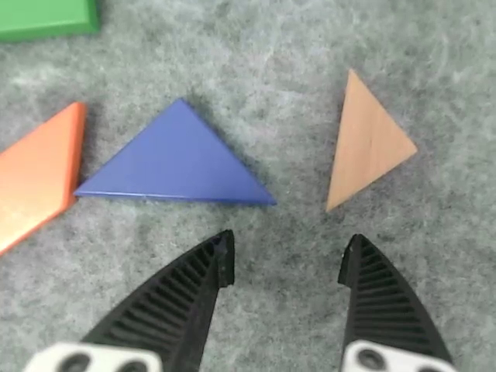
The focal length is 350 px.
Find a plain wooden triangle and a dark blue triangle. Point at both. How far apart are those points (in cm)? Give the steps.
Plain wooden triangle: pixel (369, 143), depth ≈ 11.5 cm
Dark blue triangle: pixel (174, 158), depth ≈ 11.6 cm
Difference across the image ≈ 6.4 cm
Depth difference = 11.6 - 11.5 = 0.1 cm
Total distance = √(difference across the image² + depth difference²) = √(6.4² + 0.1²) = 6.4 cm
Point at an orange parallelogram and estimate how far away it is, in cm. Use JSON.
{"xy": [36, 178], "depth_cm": 11.3}
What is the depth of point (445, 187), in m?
0.126
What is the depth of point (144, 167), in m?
0.116
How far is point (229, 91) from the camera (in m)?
0.120
